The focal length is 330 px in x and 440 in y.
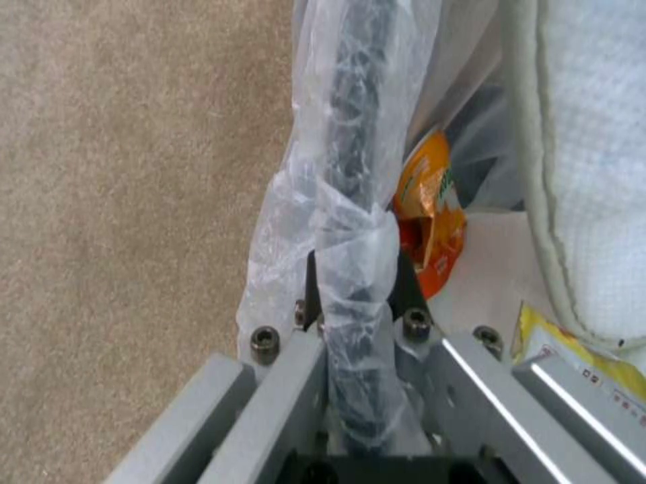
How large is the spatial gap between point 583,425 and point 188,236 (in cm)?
33.7

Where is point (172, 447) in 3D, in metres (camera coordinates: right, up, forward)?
(-0.028, -0.029, 0.061)

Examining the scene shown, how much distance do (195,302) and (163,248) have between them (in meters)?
0.056

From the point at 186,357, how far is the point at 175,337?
0.018m

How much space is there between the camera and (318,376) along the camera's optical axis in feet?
0.277

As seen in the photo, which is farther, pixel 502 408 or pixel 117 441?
pixel 117 441

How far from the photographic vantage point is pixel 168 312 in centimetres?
32.2

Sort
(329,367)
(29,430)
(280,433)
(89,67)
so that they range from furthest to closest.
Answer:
(89,67), (29,430), (329,367), (280,433)

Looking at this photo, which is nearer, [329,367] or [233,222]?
[329,367]

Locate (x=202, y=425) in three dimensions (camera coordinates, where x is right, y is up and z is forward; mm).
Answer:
(-24, -28, 66)

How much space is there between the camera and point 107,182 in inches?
13.74

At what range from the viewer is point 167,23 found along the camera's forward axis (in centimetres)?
39.4

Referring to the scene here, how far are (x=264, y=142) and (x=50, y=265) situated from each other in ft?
0.776

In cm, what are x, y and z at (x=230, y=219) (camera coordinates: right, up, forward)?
(-9.7, 1.9, 34.7)

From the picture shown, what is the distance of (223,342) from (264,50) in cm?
26.2

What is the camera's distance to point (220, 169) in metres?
0.359

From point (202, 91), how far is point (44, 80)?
0.178 m

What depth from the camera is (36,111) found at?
0.361m

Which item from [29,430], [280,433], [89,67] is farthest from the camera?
[89,67]

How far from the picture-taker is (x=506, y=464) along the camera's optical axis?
6.7 centimetres

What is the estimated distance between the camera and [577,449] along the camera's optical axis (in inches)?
2.37

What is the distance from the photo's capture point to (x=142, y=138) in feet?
1.188
